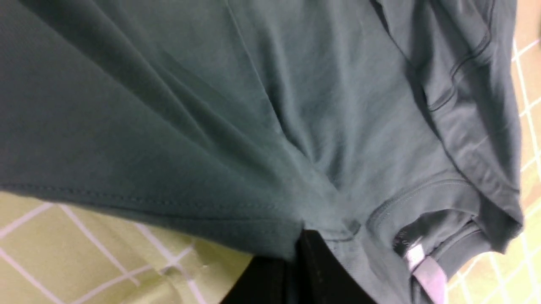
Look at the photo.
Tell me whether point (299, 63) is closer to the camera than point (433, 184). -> yes
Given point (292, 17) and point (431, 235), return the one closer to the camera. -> point (292, 17)
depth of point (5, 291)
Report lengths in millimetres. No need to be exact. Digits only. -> 181
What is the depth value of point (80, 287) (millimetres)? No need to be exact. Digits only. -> 193
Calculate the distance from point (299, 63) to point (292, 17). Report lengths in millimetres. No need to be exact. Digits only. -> 23
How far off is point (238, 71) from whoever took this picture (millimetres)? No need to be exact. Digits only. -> 188
